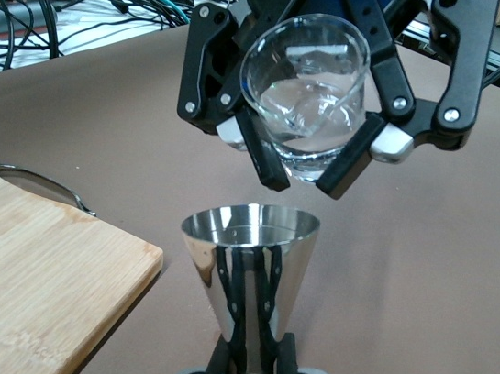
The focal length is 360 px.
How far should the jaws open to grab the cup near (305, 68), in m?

The cup near (305, 68): about 0.060 m.

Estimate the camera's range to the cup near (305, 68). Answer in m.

It's 0.161 m away.

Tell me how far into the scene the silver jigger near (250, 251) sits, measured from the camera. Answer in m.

0.101 m.

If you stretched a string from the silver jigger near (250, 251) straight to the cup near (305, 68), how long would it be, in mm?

They're about 101 mm apart.

